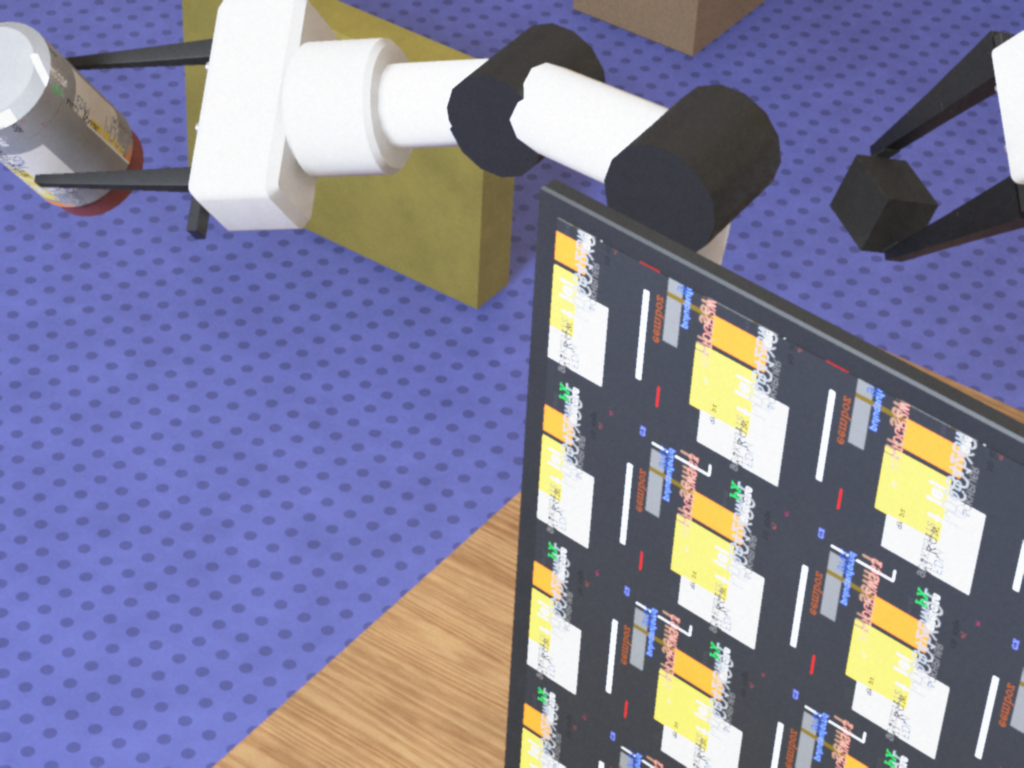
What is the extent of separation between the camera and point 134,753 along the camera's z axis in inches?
90.91

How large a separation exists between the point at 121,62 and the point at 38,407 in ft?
4.422

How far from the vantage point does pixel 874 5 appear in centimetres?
337.0

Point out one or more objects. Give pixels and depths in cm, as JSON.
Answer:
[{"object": "jar", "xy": [59, 123], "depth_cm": 133.3}]

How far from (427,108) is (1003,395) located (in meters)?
1.587

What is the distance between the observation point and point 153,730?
2331mm

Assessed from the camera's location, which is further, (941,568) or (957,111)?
(957,111)

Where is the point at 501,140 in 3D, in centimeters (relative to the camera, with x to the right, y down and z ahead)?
(-0.5, -11.7, 126.4)

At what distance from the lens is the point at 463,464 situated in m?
2.632

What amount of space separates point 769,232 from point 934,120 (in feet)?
4.954

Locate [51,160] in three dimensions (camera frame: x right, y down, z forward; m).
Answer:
(-0.236, -0.115, 1.349)

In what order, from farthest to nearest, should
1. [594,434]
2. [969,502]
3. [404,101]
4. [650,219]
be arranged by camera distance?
[404,101] → [650,219] → [594,434] → [969,502]

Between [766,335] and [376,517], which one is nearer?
[766,335]

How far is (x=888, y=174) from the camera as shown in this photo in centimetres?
148.9

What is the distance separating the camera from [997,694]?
87.6cm

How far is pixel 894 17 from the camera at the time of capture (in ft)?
10.987

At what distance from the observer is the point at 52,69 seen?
4.326 ft

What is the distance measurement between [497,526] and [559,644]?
0.504 m
